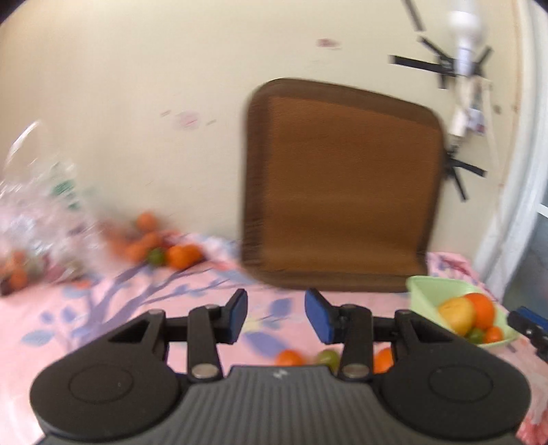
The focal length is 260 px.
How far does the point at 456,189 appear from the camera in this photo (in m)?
0.465

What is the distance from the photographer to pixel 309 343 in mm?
270

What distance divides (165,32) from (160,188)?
0.265 metres

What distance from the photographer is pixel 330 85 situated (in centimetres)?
34.4

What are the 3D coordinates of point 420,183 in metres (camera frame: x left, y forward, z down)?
(-0.264, 0.422, -0.099)

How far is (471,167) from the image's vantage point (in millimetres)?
445

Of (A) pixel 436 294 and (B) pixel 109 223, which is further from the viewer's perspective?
(A) pixel 436 294

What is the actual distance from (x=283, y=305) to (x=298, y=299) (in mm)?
31

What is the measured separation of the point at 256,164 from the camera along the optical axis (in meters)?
0.385

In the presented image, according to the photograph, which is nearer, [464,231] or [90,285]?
[90,285]

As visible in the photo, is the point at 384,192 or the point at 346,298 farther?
the point at 384,192

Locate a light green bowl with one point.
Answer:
[428, 291]

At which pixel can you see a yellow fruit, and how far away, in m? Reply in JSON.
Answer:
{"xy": [457, 315], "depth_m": 0.271}

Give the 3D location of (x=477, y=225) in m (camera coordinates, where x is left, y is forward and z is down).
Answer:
(-0.515, 0.520, -0.028)

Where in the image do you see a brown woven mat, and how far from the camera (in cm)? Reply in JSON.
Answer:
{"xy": [343, 185], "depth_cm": 41.0}

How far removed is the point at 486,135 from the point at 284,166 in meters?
0.496

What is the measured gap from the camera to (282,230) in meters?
0.430

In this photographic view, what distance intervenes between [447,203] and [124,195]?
645mm

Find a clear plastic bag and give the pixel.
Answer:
[38,212]

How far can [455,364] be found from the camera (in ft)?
0.173

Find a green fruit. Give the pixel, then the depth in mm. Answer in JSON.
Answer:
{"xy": [328, 357], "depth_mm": 226}

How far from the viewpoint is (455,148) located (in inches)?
16.39
